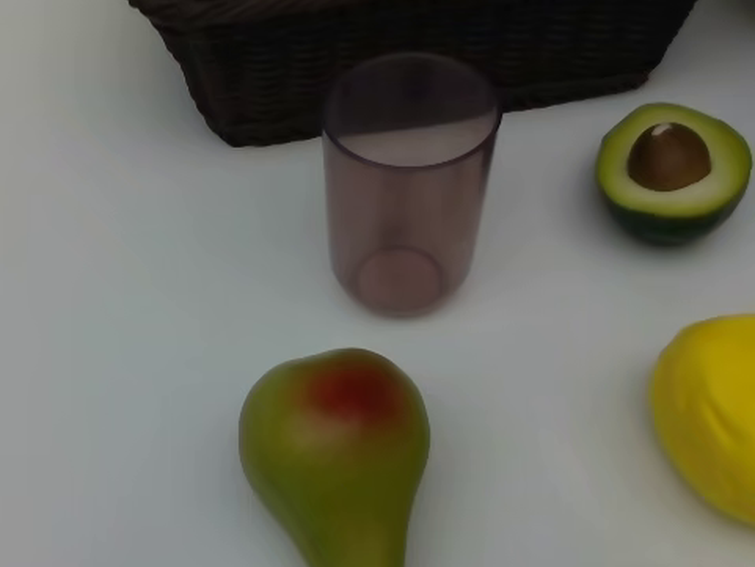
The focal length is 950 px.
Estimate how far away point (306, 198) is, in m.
0.485
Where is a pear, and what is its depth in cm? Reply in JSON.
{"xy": [335, 429], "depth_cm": 33.5}
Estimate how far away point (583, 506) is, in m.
0.376
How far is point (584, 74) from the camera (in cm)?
49.6
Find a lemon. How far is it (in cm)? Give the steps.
Location: (703, 371)
Opposite edges: (702, 322), (702, 498)
Size in the image = 498 - 322 = 176 px
Real size ≈ 6.7 cm
Depth = focal length * real size / size in the image = 950 * 6.7 / 176 = 36.2 cm
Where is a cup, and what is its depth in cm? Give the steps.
Location: (412, 120)
Opposite edges: (373, 310), (425, 53)
Size in the image = sqrt((425 - 373)^2 + (310 - 53)^2) = 262 px
Real size ≈ 11.0 cm
Depth = focal length * real size / size in the image = 950 * 11.0 / 262 = 39.9 cm
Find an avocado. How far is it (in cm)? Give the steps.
Location: (672, 170)
Opposite edges: (649, 241), (692, 110)
Size in the image = sqrt((692 - 649)^2 + (241 - 110)^2) = 138 px
Real size ≈ 6.3 cm
Depth = focal length * real size / size in the image = 950 * 6.3 / 138 = 43.4 cm
